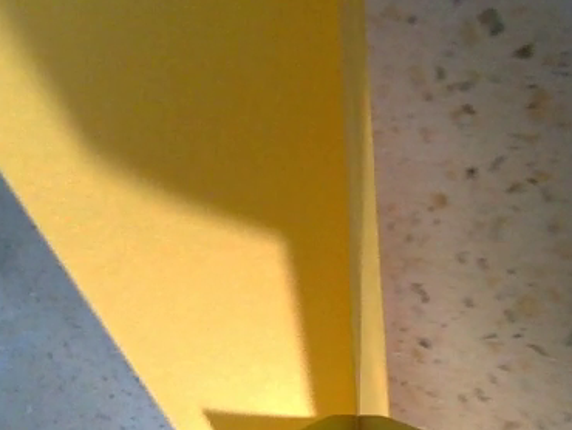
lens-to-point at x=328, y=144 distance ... 4.2 inches
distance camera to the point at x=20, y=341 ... 13.3 inches
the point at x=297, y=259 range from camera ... 4.4 inches
